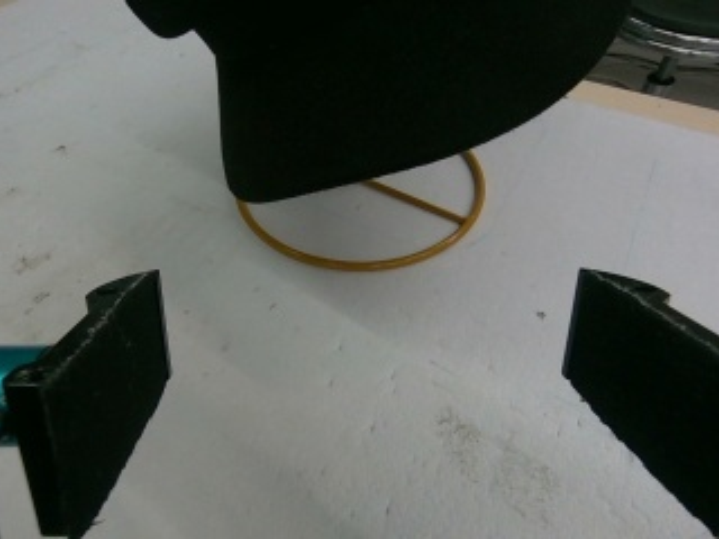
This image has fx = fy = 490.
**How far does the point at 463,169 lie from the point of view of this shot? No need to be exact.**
Close to 326 millimeters.

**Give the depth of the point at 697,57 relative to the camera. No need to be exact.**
Approximately 854 millimeters.

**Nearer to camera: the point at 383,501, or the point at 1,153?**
It's the point at 383,501.

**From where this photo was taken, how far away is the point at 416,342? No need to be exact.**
Depth: 238 millimeters.

